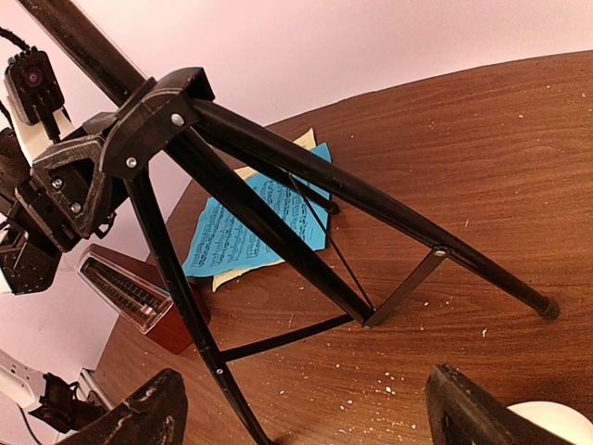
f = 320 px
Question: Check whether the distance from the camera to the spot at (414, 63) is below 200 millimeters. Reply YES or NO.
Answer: NO

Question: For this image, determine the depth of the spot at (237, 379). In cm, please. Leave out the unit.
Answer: 35.2

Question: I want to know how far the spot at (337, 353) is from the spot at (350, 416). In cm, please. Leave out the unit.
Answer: 7.0

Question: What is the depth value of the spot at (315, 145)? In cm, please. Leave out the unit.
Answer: 57.2

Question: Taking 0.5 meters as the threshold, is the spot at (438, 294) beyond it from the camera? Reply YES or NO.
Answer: NO

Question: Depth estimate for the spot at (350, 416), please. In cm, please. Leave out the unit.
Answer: 25.5

